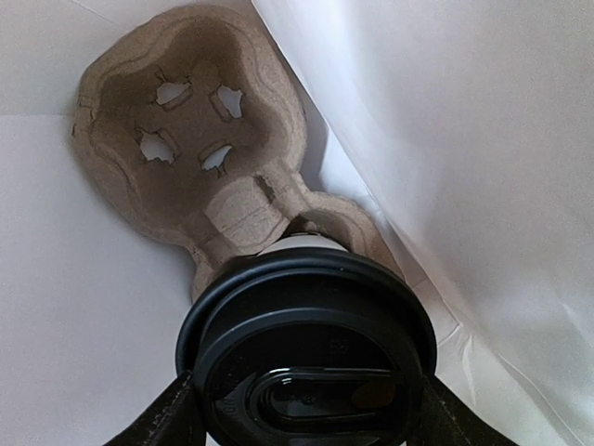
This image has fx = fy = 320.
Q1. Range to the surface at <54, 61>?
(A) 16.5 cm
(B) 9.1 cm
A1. (A) 16.5 cm

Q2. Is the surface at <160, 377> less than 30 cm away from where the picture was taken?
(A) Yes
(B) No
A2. (A) Yes

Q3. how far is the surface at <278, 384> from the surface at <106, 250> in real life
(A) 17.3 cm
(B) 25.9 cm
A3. (A) 17.3 cm

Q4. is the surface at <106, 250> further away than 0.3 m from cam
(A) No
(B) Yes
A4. (A) No

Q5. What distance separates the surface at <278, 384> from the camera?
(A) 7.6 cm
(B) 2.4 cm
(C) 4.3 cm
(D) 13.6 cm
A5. (A) 7.6 cm

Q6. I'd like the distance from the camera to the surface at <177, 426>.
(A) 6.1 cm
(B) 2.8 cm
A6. (A) 6.1 cm

